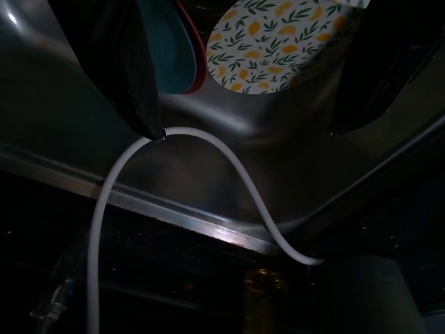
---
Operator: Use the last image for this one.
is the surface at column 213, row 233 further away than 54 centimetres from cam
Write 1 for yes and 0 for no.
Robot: 0
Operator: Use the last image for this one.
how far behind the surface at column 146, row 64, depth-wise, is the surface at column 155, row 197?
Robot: 21.6 centimetres.
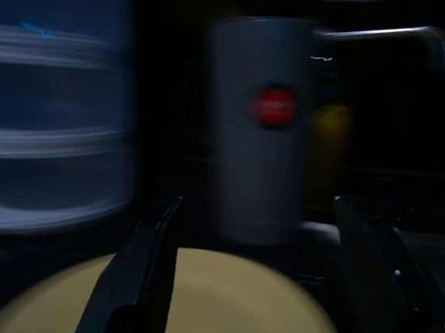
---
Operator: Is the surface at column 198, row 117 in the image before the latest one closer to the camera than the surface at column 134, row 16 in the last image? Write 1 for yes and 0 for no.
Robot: 1
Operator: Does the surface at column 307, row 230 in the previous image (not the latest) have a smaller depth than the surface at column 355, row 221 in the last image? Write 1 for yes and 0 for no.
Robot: 0
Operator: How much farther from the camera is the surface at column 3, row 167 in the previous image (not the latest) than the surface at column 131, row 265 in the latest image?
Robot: 17.9 centimetres.
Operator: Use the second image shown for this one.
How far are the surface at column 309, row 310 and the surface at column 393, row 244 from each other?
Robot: 19.4 centimetres.
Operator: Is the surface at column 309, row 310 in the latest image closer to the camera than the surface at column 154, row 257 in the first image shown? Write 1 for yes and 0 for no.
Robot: 1
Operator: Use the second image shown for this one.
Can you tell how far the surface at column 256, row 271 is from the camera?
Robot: 29.2 centimetres.
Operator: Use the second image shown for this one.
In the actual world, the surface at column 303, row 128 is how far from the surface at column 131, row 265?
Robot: 31.0 centimetres.
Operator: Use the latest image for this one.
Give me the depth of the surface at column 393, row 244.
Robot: 7.4 centimetres.
